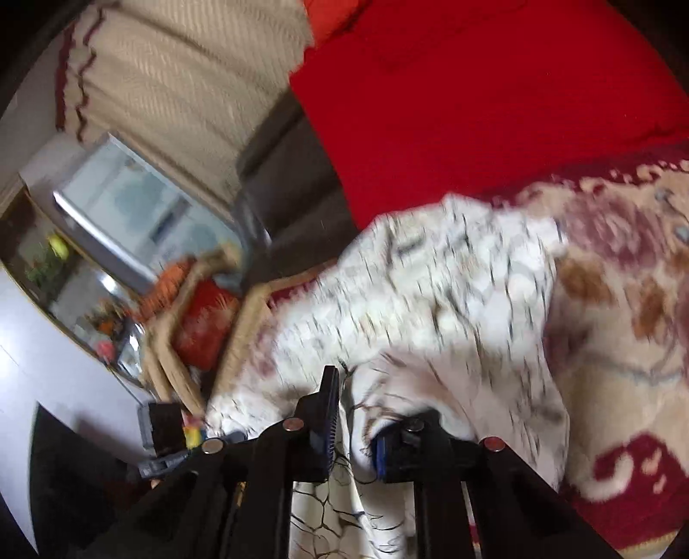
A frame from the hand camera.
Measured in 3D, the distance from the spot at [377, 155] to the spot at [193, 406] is 92.1 cm.
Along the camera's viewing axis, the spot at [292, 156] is 68.6 cm out.
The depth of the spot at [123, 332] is 104.2 cm.
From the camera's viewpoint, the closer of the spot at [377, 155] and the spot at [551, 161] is the spot at [551, 161].
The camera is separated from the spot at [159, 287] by 77.4 cm.
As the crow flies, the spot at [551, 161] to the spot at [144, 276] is 152.1 cm.
